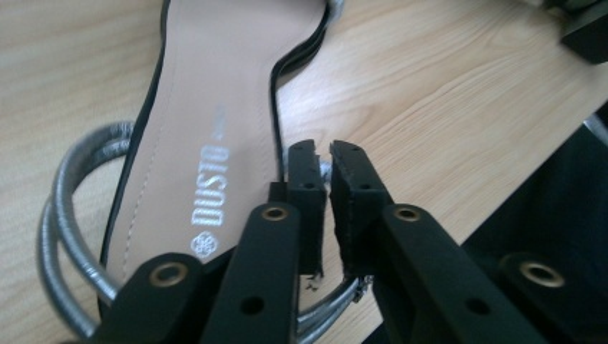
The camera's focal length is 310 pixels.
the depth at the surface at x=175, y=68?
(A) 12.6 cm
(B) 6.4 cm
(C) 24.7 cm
A

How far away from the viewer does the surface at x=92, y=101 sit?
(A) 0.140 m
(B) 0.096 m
A

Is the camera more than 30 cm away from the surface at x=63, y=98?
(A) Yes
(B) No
B

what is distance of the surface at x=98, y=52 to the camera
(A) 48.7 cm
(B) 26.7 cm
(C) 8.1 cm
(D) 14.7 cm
D

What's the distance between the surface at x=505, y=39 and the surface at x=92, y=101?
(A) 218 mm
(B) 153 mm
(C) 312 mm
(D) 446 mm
C

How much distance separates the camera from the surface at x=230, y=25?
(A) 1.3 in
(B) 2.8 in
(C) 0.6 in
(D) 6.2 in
D

